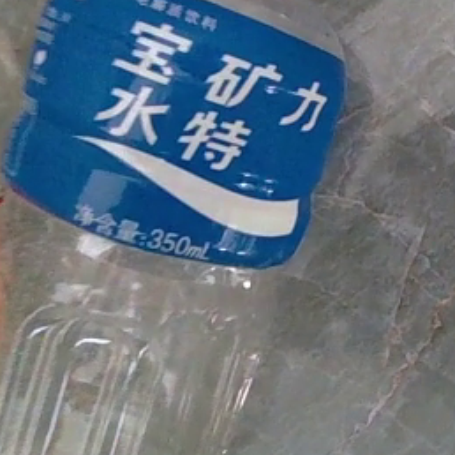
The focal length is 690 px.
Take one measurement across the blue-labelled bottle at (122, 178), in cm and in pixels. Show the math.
Actual size ≈ 6.2 cm
Opposite edges: (7, 147), (305, 227)
Apparent size = sqrt((305 - 7)^2 + (227 - 147)^2) = 309 px
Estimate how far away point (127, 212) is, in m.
0.12
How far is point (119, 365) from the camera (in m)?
0.14
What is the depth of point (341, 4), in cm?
17.6
